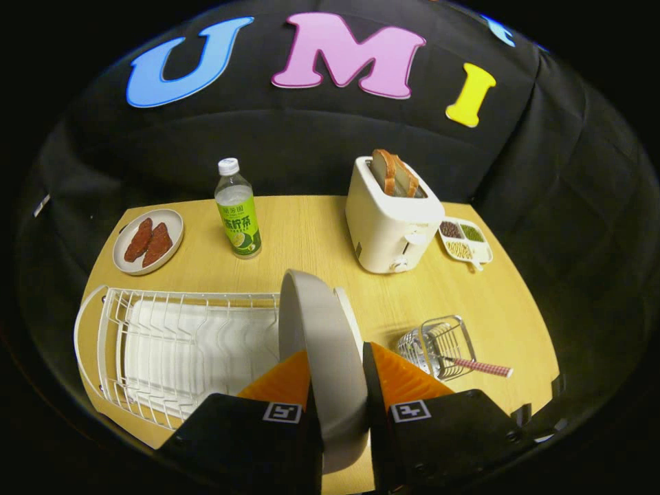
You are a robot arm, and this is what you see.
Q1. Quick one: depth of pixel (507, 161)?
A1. About 65.4 centimetres from the camera.

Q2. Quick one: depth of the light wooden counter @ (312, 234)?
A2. About 47.2 centimetres from the camera.

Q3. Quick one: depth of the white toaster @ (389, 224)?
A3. About 31.2 centimetres from the camera.

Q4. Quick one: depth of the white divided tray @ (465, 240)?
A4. About 49.2 centimetres from the camera.

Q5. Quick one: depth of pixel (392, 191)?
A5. About 34.2 centimetres from the camera.

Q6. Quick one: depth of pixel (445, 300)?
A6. About 38.4 centimetres from the camera.

